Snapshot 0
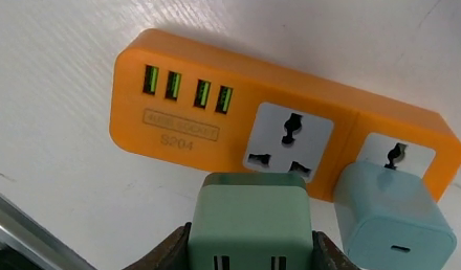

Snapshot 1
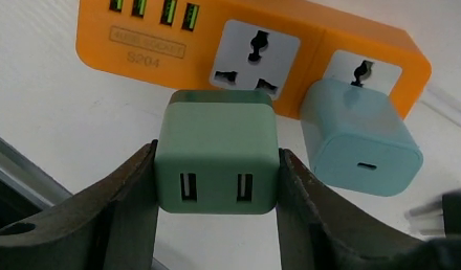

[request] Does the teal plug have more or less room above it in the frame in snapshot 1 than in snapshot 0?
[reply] less
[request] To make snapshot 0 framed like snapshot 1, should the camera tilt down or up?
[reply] down
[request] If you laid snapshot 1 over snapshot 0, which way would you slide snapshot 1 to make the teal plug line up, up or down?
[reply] down
